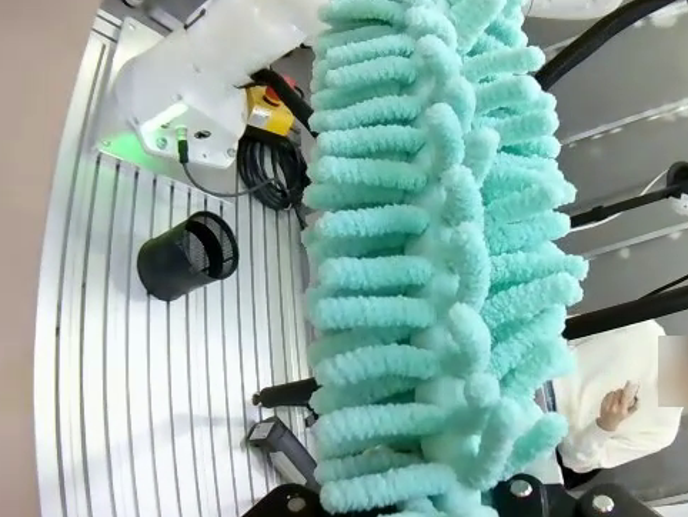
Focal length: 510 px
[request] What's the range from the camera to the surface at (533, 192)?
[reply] 0.109m
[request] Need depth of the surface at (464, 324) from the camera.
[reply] 0.092m
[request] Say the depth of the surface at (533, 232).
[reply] 0.109m
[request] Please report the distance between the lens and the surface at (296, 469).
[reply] 0.532m
